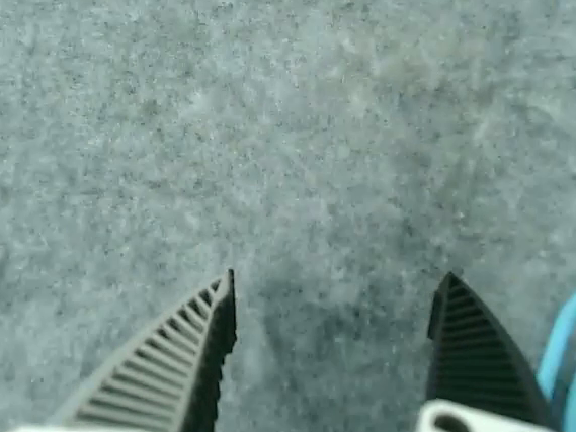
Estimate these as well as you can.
the spot at pixel 12,147 distance from lens: 0.17 m.
the spot at pixel 210,198 distance to camera: 0.16 m.
the spot at pixel 471,40 camera depth: 0.19 m.
